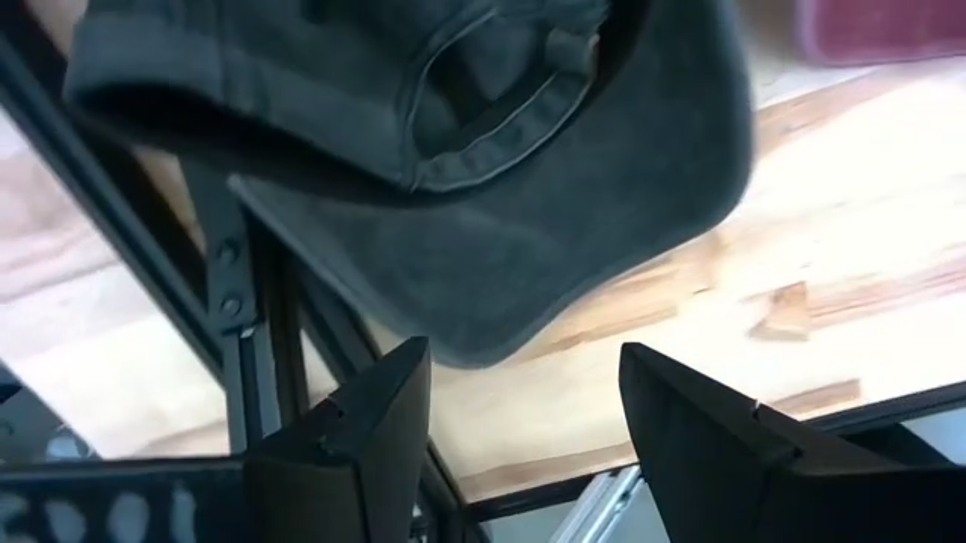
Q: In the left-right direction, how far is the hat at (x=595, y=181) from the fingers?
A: Right by 3.4 cm
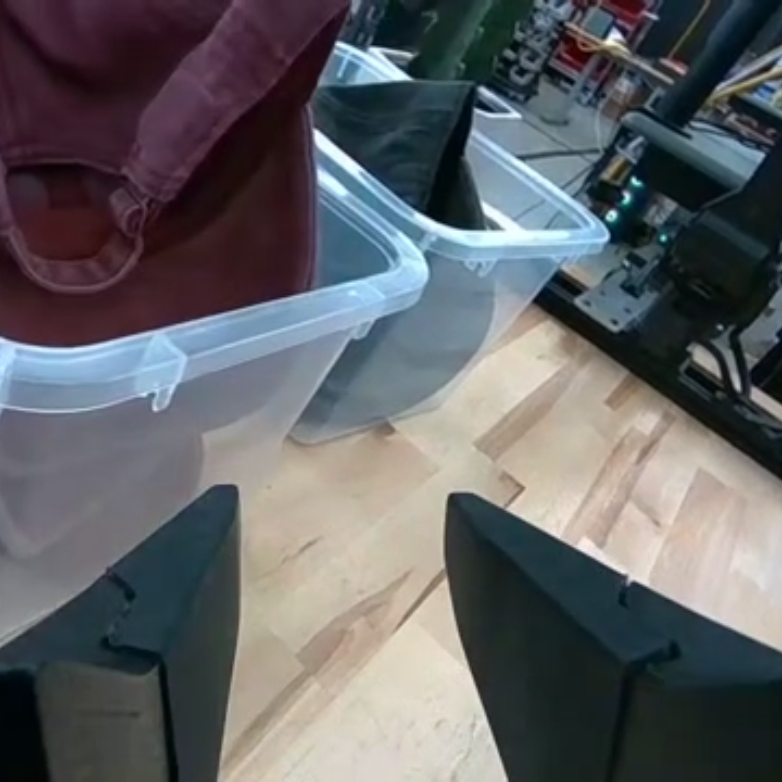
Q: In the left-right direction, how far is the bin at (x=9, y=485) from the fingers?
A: Left by 8.1 cm
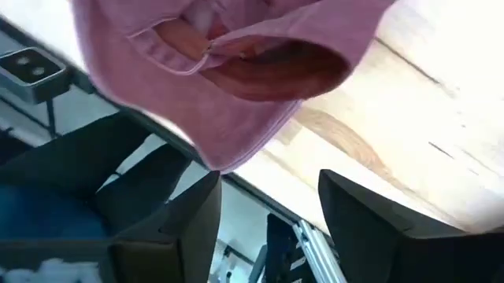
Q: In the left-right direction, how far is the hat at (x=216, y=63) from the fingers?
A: Left by 3.7 cm
